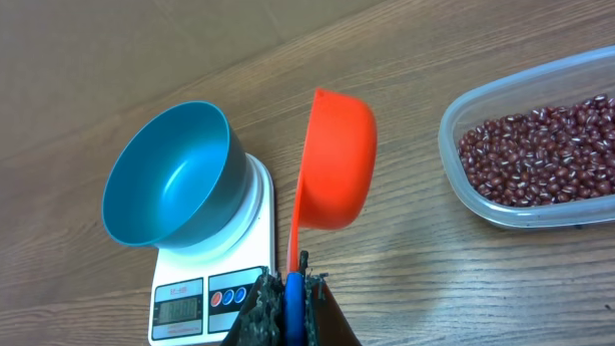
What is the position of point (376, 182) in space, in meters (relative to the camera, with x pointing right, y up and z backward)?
(0.072, -0.009, -0.342)

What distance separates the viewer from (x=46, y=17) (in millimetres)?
488

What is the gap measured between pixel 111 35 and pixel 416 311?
584 mm

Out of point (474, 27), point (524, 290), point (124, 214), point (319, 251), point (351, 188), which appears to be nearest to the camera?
point (351, 188)

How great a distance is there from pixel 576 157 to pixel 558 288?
0.315 ft

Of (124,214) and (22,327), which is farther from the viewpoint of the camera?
(22,327)

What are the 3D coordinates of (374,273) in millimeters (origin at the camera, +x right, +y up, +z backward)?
(61, -91, -297)

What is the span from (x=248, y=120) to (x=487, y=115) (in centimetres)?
31.0

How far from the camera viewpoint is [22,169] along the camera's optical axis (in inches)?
28.09

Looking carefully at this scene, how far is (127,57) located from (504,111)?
572 millimetres

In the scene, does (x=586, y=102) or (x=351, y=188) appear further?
(x=586, y=102)

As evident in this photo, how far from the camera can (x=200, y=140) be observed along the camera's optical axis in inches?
15.47

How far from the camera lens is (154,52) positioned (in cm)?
54.6

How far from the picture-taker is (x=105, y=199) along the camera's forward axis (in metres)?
0.347

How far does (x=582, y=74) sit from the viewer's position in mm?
247

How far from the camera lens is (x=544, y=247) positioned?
0.838 feet

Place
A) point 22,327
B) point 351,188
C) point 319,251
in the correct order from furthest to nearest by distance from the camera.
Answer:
1. point 22,327
2. point 319,251
3. point 351,188

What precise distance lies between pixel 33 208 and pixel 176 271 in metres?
0.457

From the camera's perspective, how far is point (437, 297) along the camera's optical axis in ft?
0.879

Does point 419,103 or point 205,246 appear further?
point 419,103

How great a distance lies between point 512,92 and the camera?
261mm

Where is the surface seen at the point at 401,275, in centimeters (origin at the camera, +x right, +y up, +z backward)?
(8.2, -9.0, -28.7)

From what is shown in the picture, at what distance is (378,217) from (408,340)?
0.110m
